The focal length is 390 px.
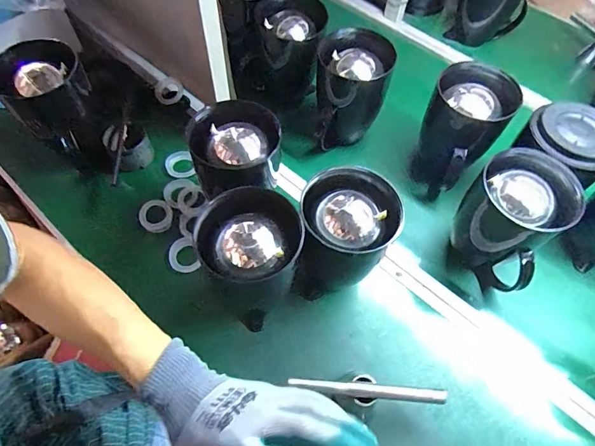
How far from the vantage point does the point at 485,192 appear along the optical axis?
0.545 metres

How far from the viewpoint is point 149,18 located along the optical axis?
2.813 ft

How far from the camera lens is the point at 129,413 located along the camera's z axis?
1.568 feet

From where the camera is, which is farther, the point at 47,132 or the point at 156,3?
the point at 156,3

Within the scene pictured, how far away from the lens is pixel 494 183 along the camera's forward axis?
548 mm

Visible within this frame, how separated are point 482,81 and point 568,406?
1.684 feet

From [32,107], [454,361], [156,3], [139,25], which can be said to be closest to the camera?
[32,107]

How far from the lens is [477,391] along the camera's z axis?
22.39 inches

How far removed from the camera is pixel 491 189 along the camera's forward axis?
54.7 cm

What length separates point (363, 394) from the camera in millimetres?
495

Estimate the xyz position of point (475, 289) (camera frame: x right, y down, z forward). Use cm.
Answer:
(29.4, 11.0, 64.7)

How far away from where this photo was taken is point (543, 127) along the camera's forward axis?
0.570m

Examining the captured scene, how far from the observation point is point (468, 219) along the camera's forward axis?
59.6 centimetres

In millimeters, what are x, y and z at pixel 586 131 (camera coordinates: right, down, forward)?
(415, -132, 561)

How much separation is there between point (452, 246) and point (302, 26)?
0.480 metres

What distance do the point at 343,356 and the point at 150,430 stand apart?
27.6 cm

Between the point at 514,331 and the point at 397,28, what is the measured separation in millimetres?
747

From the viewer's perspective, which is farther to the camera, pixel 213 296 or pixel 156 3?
pixel 156 3

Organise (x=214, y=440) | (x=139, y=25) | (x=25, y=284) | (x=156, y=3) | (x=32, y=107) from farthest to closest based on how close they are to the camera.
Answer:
(x=139, y=25) → (x=156, y=3) → (x=32, y=107) → (x=25, y=284) → (x=214, y=440)

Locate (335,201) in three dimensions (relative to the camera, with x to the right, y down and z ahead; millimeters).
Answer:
(51, -28, 514)

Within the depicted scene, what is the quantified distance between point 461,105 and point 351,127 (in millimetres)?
191

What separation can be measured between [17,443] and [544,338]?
0.731 m

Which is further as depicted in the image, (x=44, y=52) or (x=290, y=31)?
(x=290, y=31)
